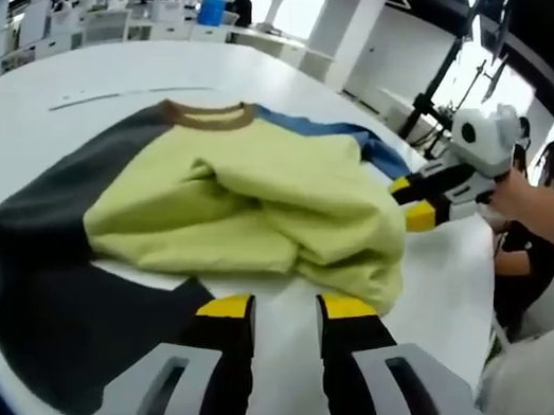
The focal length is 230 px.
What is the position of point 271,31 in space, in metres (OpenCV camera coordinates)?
(-0.145, -3.526, 3.492)

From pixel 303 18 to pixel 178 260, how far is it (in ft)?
17.924

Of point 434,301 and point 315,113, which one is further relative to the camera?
point 315,113

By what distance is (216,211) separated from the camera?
0.144 meters

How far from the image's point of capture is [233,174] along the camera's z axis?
0.450 feet

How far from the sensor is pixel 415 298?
16.4cm

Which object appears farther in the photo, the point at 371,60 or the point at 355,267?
the point at 371,60

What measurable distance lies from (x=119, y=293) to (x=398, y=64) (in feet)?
15.950

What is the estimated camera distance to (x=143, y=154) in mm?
174

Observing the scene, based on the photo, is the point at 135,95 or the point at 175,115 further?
the point at 135,95

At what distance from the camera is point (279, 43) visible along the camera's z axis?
224.2 cm

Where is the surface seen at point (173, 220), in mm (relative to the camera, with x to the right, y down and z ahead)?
(-65, 8, 130)

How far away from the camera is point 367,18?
2684 millimetres

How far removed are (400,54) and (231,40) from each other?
3.182 meters

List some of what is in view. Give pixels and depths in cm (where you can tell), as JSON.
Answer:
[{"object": "sweatshirt", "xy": [255, 206], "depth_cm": 15.4}, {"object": "brown collar", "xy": [206, 114], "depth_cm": 25.9}, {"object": "seated person", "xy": [533, 280]}, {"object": "white table", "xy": [32, 90]}]

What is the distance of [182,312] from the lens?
106 mm

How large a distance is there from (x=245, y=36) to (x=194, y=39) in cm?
117.1

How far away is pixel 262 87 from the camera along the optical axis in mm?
412
